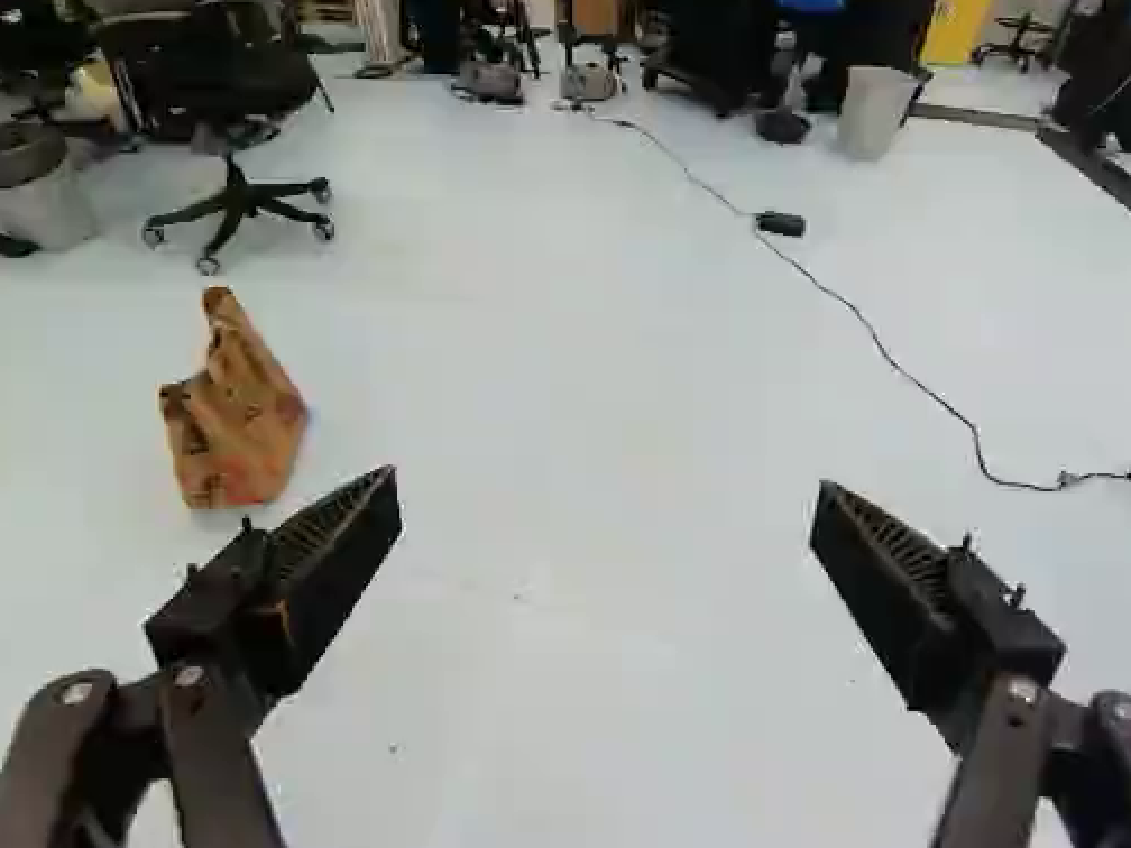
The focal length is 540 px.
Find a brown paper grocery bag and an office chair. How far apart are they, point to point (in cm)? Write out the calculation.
Brown paper grocery bag: pixel (232, 411), depth ≈ 109.1 cm
Office chair: pixel (227, 79), depth ≈ 165.7 cm
Gap across the image ≈ 108.4 cm
Depth gap = 165.7 - 109.1 = 56.6 cm
Distance = √(gap across the image² + depth gap²) = √(108.4² + 56.6²) = 122.3 cm
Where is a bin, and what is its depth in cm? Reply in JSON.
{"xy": [28, 187], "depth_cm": 179.5}
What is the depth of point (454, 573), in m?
1.051
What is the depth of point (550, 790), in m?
0.792
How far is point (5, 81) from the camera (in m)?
2.226
